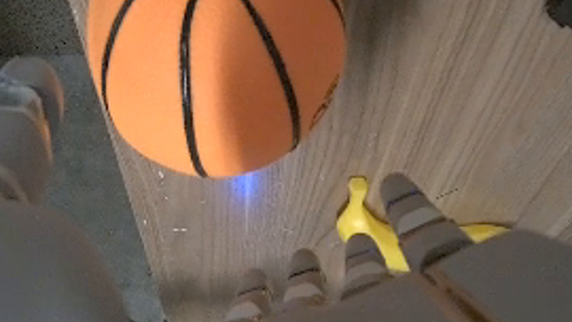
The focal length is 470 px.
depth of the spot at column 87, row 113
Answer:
around 128 cm
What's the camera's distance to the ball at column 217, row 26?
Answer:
around 17 cm
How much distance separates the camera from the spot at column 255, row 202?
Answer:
around 42 cm
